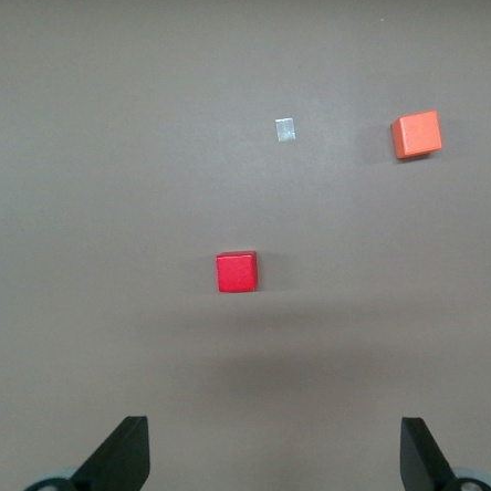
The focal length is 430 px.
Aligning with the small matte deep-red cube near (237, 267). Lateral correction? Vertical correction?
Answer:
3.0 inches to the left and 1.0 inches up in the tool frame.
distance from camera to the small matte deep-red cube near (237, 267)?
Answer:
The depth is 22.3 inches.
